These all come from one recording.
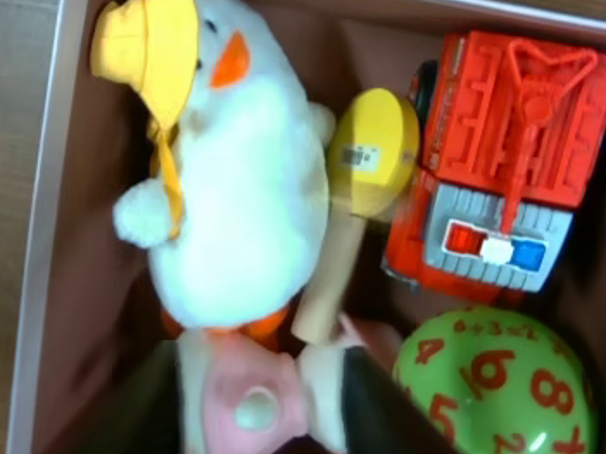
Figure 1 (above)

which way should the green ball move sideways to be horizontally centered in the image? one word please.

Left

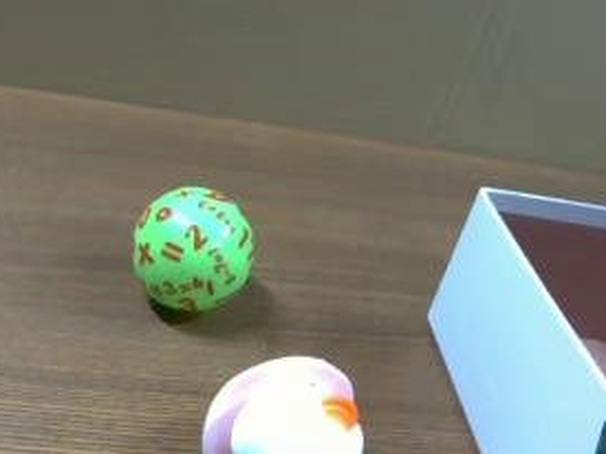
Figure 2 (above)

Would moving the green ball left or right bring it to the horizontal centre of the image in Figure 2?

Right

